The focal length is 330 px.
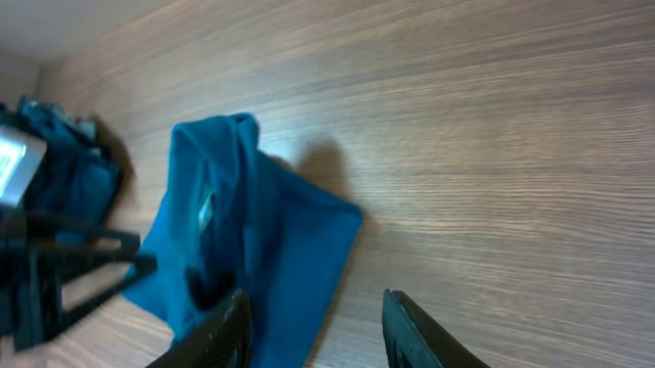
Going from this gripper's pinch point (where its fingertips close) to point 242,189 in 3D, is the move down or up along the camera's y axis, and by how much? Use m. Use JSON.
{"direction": "up", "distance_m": 0.029}

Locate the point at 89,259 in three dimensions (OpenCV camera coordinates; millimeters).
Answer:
(-154, 50, 216)

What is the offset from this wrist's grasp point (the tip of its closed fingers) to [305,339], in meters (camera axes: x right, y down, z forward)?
(-0.018, 0.115, 0.222)

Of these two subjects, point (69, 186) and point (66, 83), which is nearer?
point (69, 186)

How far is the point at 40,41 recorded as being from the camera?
0.717 metres

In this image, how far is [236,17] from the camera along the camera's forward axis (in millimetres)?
474

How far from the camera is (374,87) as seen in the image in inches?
13.46

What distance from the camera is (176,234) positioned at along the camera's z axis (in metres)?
0.297

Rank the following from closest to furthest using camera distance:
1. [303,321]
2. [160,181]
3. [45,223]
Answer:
[45,223] < [303,321] < [160,181]

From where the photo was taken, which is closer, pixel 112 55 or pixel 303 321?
pixel 303 321

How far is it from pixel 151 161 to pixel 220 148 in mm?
280

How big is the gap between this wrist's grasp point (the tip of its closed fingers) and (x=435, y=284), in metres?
0.209

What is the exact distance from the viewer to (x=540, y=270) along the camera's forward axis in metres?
0.241

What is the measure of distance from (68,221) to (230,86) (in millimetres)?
262

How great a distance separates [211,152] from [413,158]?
180 millimetres

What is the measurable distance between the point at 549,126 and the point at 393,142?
0.412 ft

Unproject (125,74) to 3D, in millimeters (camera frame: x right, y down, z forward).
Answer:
(-363, -200, 602)

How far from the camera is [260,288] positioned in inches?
13.56

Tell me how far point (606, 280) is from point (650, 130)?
10.8cm

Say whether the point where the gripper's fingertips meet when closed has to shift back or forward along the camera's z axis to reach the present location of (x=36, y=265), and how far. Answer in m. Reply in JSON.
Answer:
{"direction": "forward", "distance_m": 0.102}

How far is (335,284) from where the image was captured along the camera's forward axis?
0.316m

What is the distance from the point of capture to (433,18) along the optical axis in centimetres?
32.4

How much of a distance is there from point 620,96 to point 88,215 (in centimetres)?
64.5

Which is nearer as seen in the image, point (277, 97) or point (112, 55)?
point (277, 97)

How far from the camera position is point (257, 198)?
1.001 ft

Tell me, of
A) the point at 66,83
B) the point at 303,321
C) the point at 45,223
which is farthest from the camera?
the point at 66,83

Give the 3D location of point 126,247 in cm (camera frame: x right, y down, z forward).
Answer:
(-17.0, 5.6, 28.3)
